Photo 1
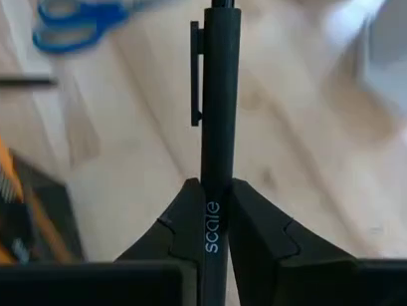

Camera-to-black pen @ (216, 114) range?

3.6 inches

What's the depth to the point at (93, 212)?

11.0 inches

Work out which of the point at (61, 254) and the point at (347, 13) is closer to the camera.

the point at (61, 254)

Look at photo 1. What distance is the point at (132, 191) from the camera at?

11.3 inches

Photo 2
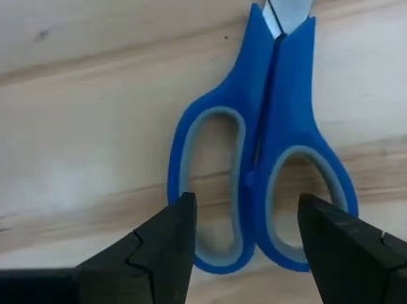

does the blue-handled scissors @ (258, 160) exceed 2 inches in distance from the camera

yes

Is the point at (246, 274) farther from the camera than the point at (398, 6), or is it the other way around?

the point at (246, 274)

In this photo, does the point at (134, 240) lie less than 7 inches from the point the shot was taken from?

yes

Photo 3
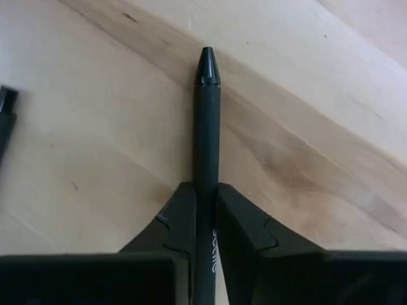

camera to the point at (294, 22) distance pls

3.9 inches

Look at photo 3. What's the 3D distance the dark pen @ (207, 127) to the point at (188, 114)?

0.4 inches

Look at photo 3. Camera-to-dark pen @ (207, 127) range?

3.7 inches

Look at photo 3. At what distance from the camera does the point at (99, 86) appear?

3.8 inches

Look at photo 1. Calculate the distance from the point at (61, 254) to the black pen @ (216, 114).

7.3 inches

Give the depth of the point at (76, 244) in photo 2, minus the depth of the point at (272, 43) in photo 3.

1.3 inches

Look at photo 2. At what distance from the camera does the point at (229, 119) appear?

4.7 inches

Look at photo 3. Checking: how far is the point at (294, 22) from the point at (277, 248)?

3.1 inches

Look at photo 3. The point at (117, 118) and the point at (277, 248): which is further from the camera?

the point at (117, 118)

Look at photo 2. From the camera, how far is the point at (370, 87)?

4.4 inches

